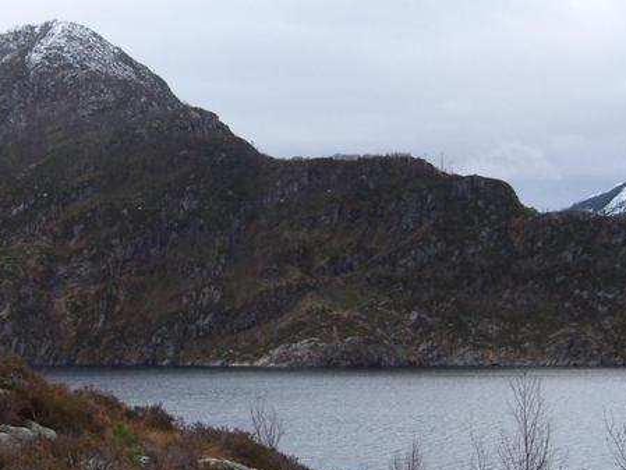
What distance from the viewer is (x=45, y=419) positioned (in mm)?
13455

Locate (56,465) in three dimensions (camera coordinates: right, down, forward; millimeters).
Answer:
(-2100, 1890, 8674)

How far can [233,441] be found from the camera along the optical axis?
1744cm

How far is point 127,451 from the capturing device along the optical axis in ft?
36.4

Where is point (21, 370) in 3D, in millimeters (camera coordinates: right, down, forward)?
(-4203, 1968, 15184)

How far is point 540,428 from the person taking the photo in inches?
2359

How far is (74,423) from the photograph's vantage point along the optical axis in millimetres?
13562

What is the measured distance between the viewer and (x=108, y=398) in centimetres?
1841

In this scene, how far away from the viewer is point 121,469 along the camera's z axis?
8.83 metres

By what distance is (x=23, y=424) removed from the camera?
12.5 m

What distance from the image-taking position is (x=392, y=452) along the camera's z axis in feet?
180
